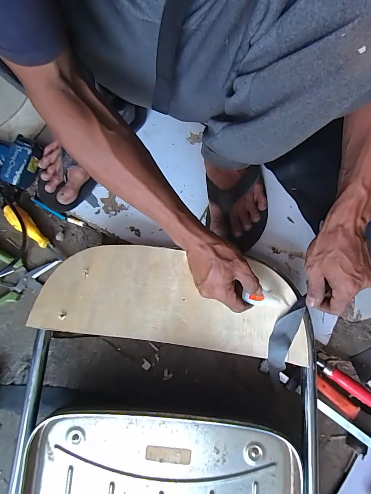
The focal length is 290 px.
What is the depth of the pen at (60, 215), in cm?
56.9
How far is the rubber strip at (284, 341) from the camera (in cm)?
45.9
